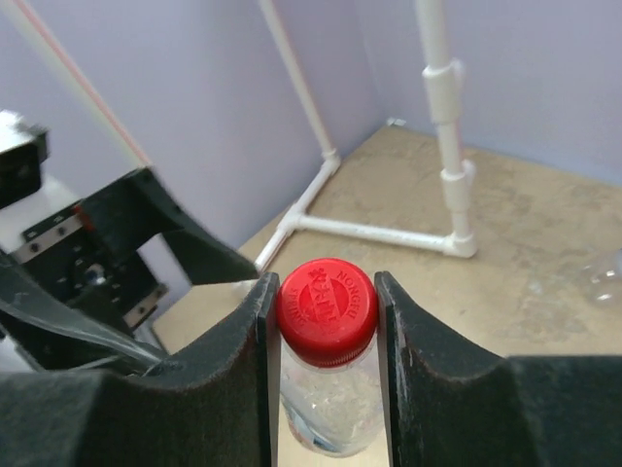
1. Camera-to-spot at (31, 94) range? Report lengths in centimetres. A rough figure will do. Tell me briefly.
Around 61 cm.
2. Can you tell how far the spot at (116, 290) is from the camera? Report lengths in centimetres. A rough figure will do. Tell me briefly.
It's roughly 30 cm from the lens.
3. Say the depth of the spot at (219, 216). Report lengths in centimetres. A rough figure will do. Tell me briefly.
It's roughly 84 cm from the lens.
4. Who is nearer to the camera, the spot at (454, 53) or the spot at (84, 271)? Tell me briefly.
The closer one is the spot at (84, 271).
